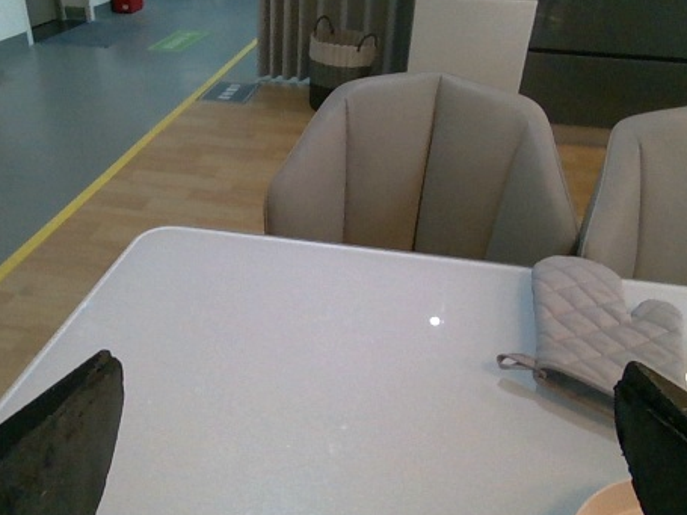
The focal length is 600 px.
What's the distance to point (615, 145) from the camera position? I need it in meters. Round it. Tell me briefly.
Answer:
From the lens, point (615, 145) is about 0.87 meters away.
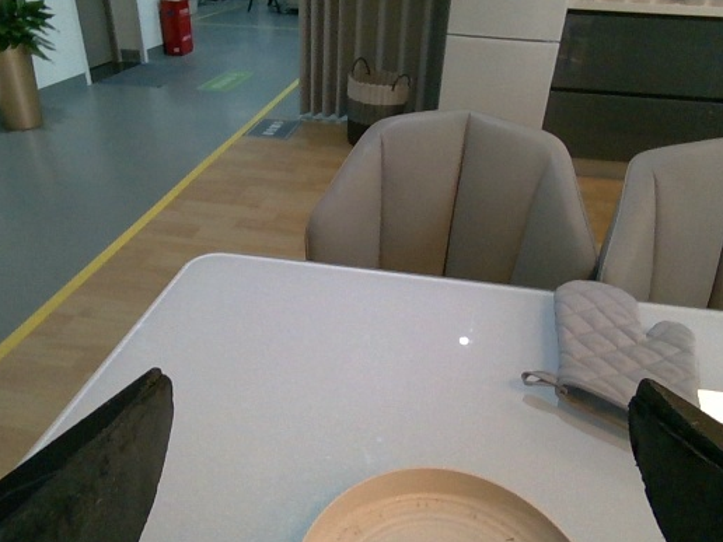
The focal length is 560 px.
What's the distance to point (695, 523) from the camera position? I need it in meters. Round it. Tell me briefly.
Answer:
From the lens, point (695, 523) is about 0.08 meters away.
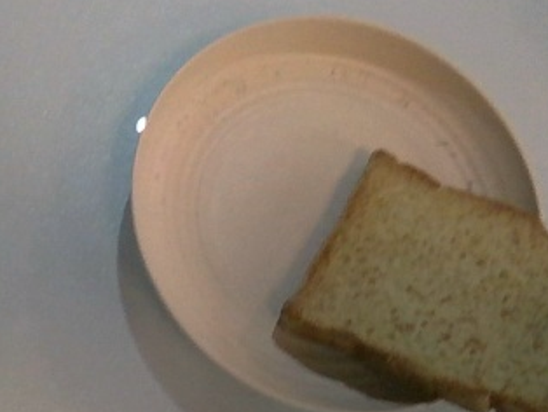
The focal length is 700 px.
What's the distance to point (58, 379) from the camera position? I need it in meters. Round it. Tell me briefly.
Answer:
From the lens, point (58, 379) is about 0.31 meters away.
